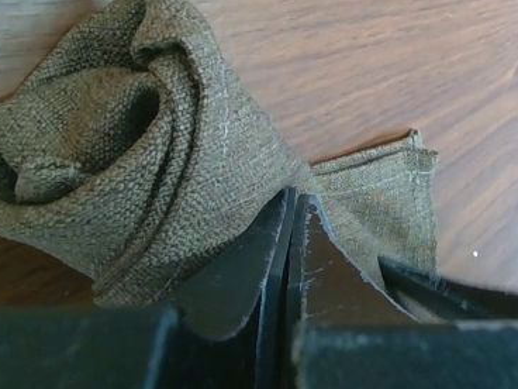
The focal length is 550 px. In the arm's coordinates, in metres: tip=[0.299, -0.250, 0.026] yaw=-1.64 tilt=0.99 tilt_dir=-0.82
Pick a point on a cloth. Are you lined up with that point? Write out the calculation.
Cloth: at (130, 158)
Spot straight below the gripper: (252, 190)
Gap right in the image ≈ -0.050 m
Gap up in the image ≈ 0.024 m
Image right, in the arm's axes = (cos(yaw), sin(yaw)) = (cos(-1.64), sin(-1.64)) = (-0.069, -0.998)
Image up, in the arm's axes = (-sin(yaw), cos(yaw)) = (0.998, -0.069)
Move = gap right × image right + gap up × image up = -0.050 × (-0.069, -0.998) + 0.024 × (0.998, -0.069) = (0.027, 0.048) m
Goal = tip + move = (0.299, -0.250) + (0.027, 0.048) = (0.326, -0.202) m
Distance to move = √(0.027² + 0.048²) = 0.055 m
Lined up (within 0.02 m)? 0.055 ≥ 0.02, so no
